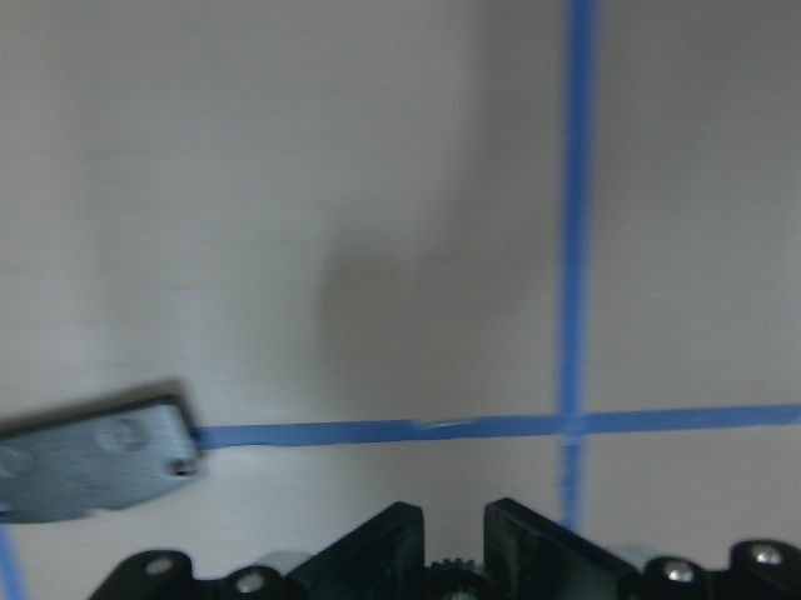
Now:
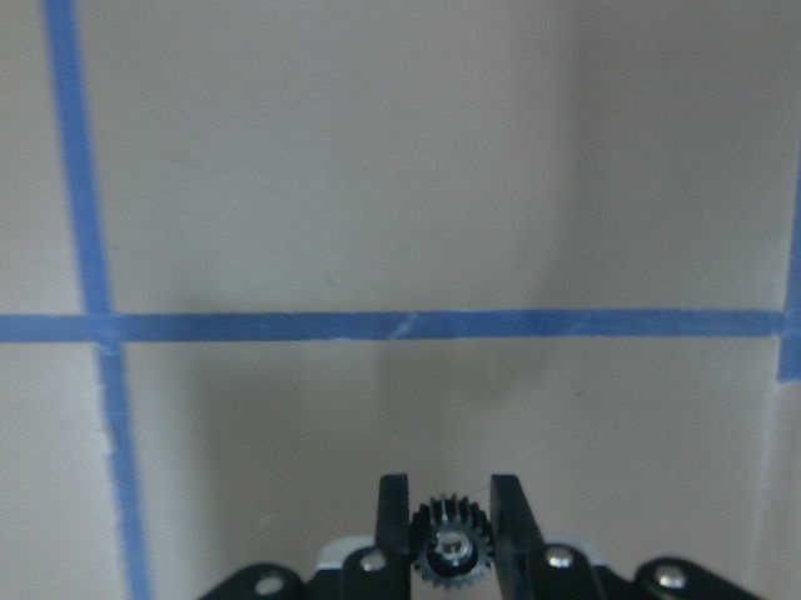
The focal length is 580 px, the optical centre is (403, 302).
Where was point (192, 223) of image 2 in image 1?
[657, 341]
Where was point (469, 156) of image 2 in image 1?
out of view
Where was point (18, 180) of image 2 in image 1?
[521, 312]
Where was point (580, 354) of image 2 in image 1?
out of view
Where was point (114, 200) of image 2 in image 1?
[598, 325]
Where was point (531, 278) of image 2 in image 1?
out of view
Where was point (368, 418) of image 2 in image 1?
[763, 483]
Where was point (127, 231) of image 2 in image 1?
[603, 349]
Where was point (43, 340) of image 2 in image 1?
[519, 435]
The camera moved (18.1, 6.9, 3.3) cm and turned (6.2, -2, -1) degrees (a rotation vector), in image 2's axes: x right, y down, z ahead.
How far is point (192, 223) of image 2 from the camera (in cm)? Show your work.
In image 1: (657, 341)
Lens distortion: small
Without the rotation = (657, 341) rotated by (-6.2, 2, 1) degrees = (684, 411)
Disparity in x = 684 − 192 = 492 px
Pixels from centre = 684 − 403 = 281 px
Depth = (focal length × move right − pixels from centre × move ahead) ÷ disparity = (580 × 18.1 − 281 × 3.3) ÷ 492 = (10498 − 927.3) ÷ 492 = 9570.7 ÷ 492 = 19.5 cm
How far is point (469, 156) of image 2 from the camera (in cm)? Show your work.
In image 1: out of view, so can't triangulate
Estimated depth ≈ 19.2 cm
